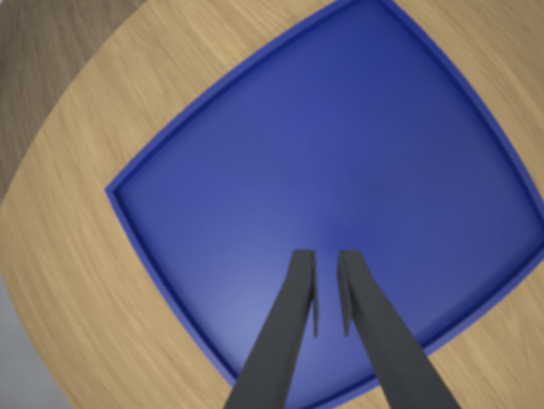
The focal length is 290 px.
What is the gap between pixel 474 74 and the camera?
0.461 feet

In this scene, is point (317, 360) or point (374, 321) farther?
point (317, 360)

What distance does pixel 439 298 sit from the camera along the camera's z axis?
147 mm

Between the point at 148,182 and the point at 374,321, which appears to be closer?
the point at 374,321

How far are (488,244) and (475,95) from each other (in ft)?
0.299

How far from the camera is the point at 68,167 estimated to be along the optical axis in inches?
8.51

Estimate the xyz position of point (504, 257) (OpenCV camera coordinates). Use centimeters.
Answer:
(14.4, 3.4, 13.6)

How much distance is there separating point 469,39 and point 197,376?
1.027 ft

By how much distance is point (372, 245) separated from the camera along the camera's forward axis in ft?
0.513

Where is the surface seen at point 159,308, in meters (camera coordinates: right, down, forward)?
(-0.085, 0.077, 0.194)

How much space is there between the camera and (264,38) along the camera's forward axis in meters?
0.173

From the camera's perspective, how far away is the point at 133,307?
0.200 m

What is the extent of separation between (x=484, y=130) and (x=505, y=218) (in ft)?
0.186

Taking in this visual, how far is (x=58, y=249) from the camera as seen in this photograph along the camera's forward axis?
0.222 metres

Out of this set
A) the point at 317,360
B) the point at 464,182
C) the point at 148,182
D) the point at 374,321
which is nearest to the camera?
the point at 374,321

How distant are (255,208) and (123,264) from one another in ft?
0.389

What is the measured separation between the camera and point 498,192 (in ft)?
0.449
